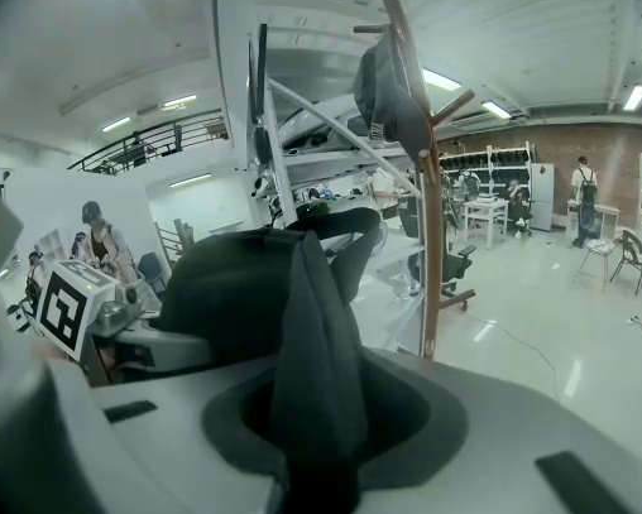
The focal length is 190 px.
Prompt: Depth comparison between the spot at pixel 475,360 and the spot at pixel 412,113: which is farther?
Response: The spot at pixel 475,360.

Prompt: In this picture, how far from the camera is the spot at pixel 391,294?
Response: 43.4 in.

Prompt: From the camera's viewpoint, is the spot at pixel 498,239 closer in than the spot at pixel 290,195? Answer yes or no.
Response: No.

Prompt: how far between the spot at pixel 498,239 and the spot at pixel 412,113
Response: 162.5 in.

Prompt: Find the distance between the spot at pixel 493,209 and the camera.
Response: 94.9 in.

Prompt: How far back from the lens is the spot at pixel 484,224?
Response: 112.5 in.

Prompt: Determine the distance from the spot at pixel 475,360 to the spot at pixel 290,195.
Response: 67.4 in.

